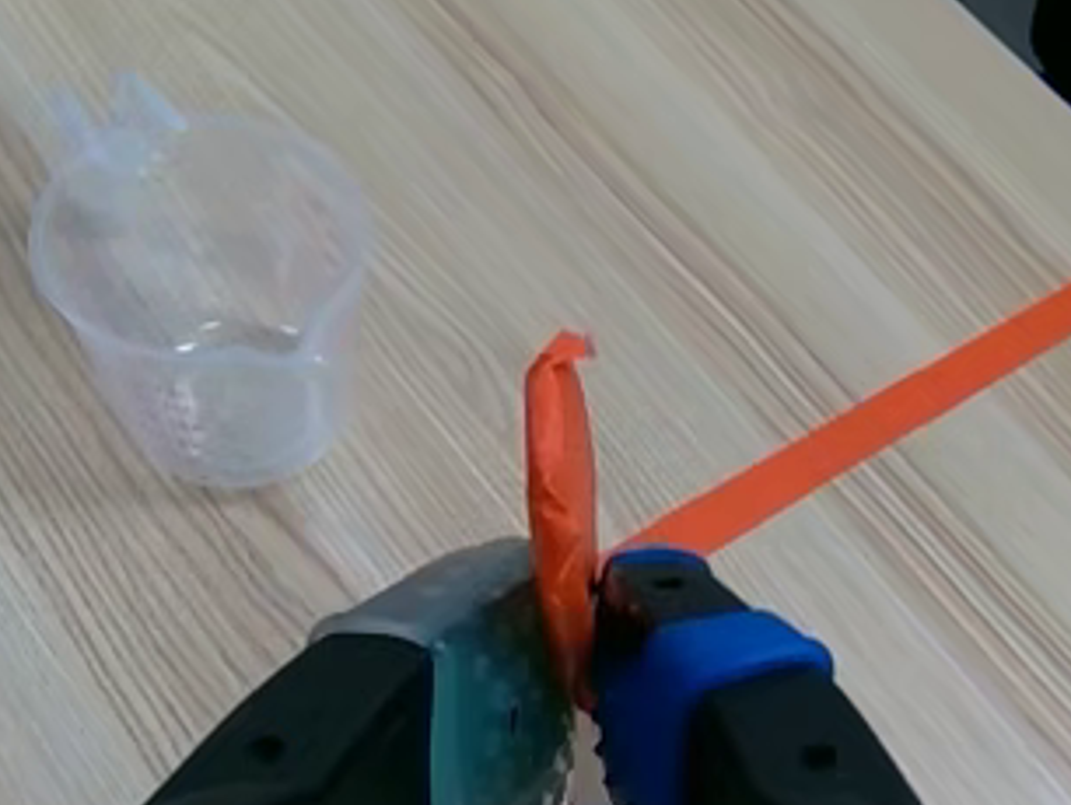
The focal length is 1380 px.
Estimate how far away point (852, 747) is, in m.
0.092
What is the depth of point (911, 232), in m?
0.561
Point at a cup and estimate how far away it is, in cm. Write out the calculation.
Pixel: (194, 243)
Endpoints: (167, 469), (218, 115)
Size in pixels = √((218 − 167)² + (469 − 115)²) = 358 px
True size ≈ 11.0 cm
Distance = focal length × true size ÷ size in pixels = 1380 × 11.0 ÷ 358 = 42.4 cm
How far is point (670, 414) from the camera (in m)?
0.496
